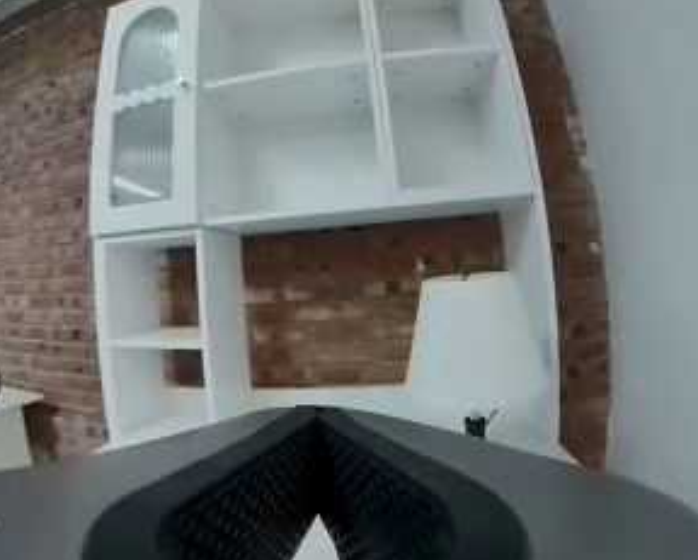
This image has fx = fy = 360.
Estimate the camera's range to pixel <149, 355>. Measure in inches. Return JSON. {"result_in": 35.3}
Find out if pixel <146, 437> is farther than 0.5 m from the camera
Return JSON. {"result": true}
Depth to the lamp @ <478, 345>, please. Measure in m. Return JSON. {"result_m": 0.472}
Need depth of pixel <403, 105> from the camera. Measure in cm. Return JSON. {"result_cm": 89.5}
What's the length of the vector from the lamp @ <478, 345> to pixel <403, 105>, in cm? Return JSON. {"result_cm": 69.2}
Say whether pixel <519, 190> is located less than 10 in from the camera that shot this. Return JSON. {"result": false}
